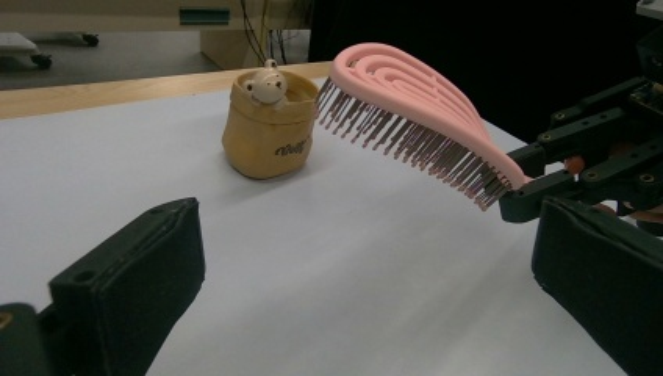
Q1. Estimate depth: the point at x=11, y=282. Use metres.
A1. The point at x=11, y=282 appears at a camera distance of 0.197 m.

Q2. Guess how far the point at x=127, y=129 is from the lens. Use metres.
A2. The point at x=127, y=129 sits 0.331 m from the camera.

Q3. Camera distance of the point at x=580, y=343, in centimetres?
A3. The point at x=580, y=343 lies at roughly 25.4 cm from the camera.

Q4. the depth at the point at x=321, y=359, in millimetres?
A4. The range from the camera to the point at x=321, y=359 is 204 mm.

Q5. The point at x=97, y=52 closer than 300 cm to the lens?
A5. yes

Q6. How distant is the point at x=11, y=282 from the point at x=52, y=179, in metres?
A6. The vector from the point at x=52, y=179 to the point at x=11, y=282 has a length of 0.095 m.

